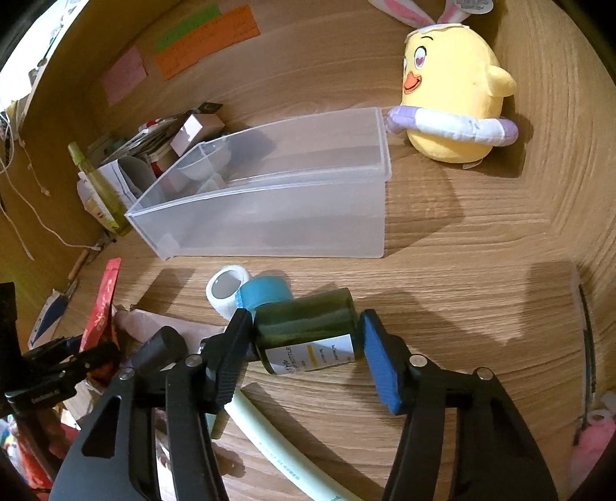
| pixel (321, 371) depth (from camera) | 131 mm. |
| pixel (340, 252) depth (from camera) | 182 mm. |
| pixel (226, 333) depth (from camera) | 92 mm. |
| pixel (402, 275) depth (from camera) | 160 mm. |
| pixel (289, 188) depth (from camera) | 141 mm. |
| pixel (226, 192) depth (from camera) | 156 mm. |
